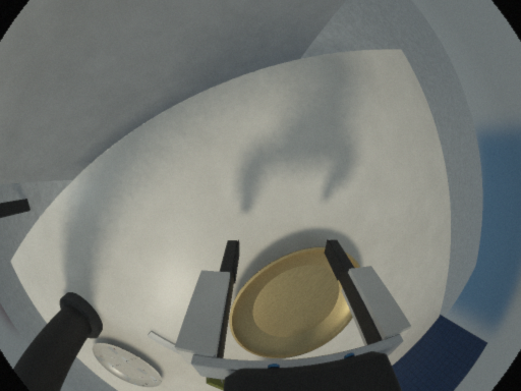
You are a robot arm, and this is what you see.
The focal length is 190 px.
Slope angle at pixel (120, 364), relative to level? 0 deg
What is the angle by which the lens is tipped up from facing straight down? 12 deg
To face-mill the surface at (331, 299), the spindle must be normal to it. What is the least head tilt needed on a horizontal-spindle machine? 90 deg
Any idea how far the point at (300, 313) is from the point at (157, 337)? 22.4 centimeters
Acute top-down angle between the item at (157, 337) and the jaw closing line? 40 deg
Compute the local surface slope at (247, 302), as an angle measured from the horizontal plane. 25 deg
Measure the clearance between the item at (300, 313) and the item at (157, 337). 9.5 centimeters
